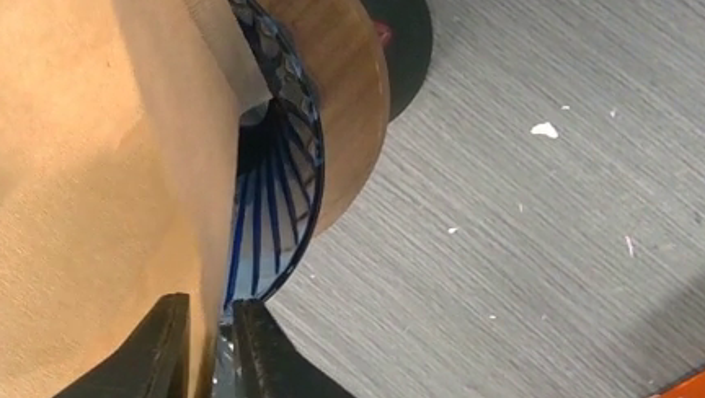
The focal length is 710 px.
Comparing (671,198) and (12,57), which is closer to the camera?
(12,57)

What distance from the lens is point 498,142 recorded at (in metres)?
0.340

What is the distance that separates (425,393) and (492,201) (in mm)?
116

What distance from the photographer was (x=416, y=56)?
0.323m

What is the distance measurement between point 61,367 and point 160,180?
5.5cm

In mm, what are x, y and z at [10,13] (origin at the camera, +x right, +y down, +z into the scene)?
(-56, -31, 109)

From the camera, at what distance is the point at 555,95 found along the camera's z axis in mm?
329

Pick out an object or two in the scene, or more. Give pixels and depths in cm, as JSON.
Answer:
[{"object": "filter", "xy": [30, 150], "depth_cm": 12.5}]

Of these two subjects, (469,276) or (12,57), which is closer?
(12,57)

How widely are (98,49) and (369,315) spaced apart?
0.957 feet

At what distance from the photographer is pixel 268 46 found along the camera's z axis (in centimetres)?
16.2

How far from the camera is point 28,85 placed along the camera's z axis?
0.382 feet

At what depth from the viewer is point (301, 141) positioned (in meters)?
0.163

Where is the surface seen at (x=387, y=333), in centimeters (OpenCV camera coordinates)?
(1.8, 7.2, 38.6)

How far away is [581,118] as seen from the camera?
0.330 meters

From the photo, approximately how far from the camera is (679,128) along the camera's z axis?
1.060ft

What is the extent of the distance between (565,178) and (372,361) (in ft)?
0.457

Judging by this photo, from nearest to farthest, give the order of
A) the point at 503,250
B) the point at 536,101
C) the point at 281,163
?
the point at 281,163 < the point at 536,101 < the point at 503,250
